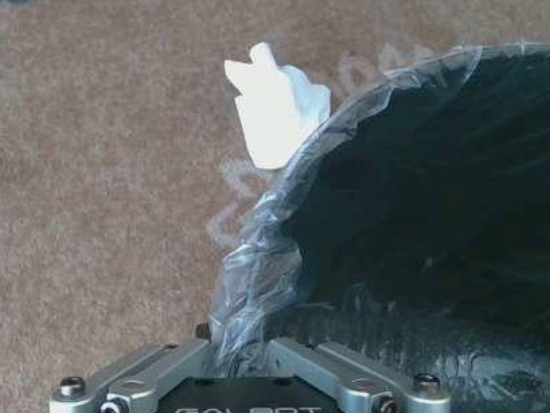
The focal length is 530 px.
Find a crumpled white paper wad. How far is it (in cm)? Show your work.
Position in the image: (276, 106)
Edge pixels: (238, 114), (330, 89)
Apparent span = sqrt((330 - 238)^2 + (114 - 89)^2) = 95 px
Physical span ≈ 9.2 cm
Depth = focal length * physical span / apparent span = 530 * 9.2 / 95 = 51.3 cm
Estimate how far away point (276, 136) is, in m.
0.489
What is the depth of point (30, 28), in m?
0.528
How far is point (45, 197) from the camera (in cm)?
48.1
